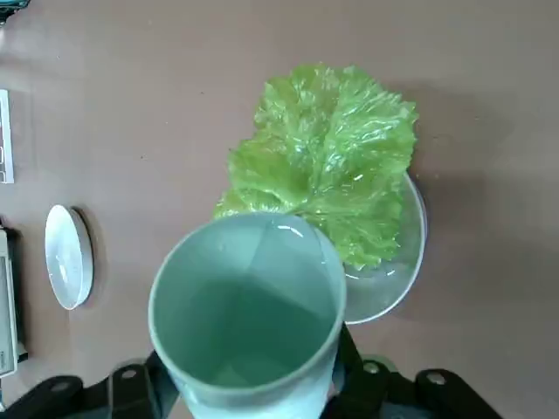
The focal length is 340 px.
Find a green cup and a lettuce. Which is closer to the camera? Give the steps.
Green cup: pixel (248, 314), depth ≈ 16.8 cm
Lettuce: pixel (328, 180), depth ≈ 19.9 cm
Compare the depths: 16.8 < 19.9
Answer: green cup
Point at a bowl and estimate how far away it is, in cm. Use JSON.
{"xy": [393, 279], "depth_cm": 19.1}
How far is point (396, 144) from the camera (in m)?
0.170
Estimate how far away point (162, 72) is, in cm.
39.1
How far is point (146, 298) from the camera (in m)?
0.454
